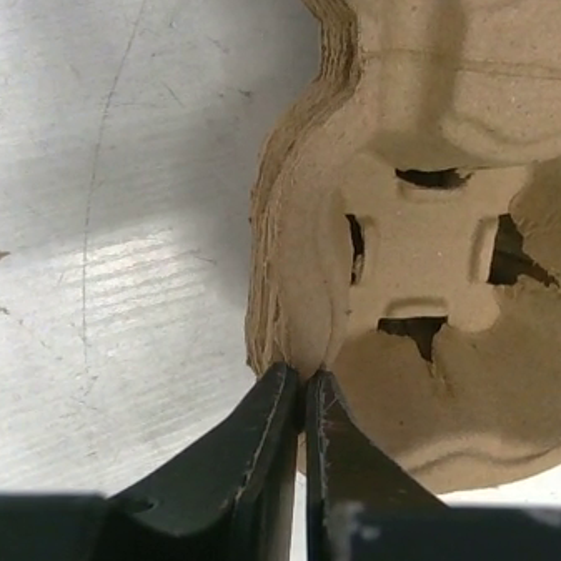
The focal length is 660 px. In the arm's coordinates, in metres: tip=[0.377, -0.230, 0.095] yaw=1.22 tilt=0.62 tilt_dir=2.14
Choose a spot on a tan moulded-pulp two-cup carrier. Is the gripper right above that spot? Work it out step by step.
Tan moulded-pulp two-cup carrier: at (440, 0)
Where the gripper would land: (217, 272)
Offset right in the image ≈ 0.027 m
Offset up in the image ≈ 0.079 m
Image right, in the arm's axes = (cos(yaw), sin(yaw)) = (cos(1.22), sin(1.22)) = (0.344, 0.939)
Image up, in the arm's axes = (-sin(yaw), cos(yaw)) = (-0.939, 0.344)
Move = offset right × image right + offset up × image up = 0.027 × (0.344, 0.939) + 0.079 × (-0.939, 0.344) = (-0.065, 0.053) m
Goal = tip + move = (0.377, -0.230) + (-0.065, 0.053) = (0.312, -0.177) m
Length of the move = √((-0.065)² + 0.053²) = 0.084 m
Lined up (within 0.02 m)? 0.084 ≥ 0.02, so no
